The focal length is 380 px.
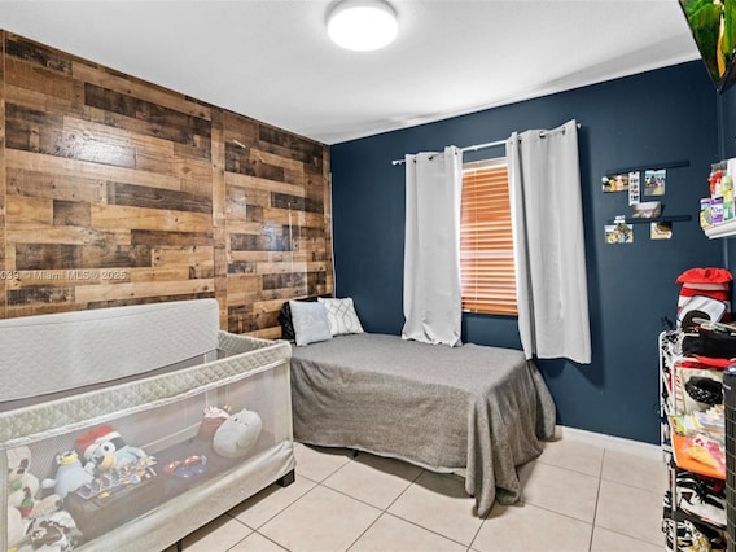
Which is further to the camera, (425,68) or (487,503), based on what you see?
(425,68)

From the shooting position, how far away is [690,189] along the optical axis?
2374mm

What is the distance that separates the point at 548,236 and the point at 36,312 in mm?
3226

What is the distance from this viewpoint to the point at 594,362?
270cm

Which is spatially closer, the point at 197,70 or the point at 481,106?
the point at 197,70

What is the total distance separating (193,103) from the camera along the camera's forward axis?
2.85 meters

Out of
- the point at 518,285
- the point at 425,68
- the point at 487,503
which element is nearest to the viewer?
the point at 487,503

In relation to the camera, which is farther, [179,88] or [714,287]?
[179,88]

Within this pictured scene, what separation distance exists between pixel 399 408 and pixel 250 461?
2.99ft

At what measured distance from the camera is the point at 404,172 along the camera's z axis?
11.6 feet

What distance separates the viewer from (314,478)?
2.43m

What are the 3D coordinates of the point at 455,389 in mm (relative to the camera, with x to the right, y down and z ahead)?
(507, 654, 2204)

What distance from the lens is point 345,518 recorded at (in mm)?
2038

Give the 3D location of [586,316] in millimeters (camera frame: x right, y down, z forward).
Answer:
(1503, 281, 2610)

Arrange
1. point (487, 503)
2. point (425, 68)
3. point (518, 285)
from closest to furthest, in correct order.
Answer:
point (487, 503) < point (425, 68) < point (518, 285)

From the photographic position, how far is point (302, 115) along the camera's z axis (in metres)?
3.22

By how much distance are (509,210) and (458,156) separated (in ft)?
2.02

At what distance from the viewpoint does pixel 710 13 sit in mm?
1234

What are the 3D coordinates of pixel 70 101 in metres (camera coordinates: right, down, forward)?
(-1.72, -1.01, 2.26)

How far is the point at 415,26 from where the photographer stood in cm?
199

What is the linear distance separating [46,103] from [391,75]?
201 centimetres

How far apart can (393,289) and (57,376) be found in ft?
8.22

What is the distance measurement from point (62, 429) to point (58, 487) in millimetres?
230
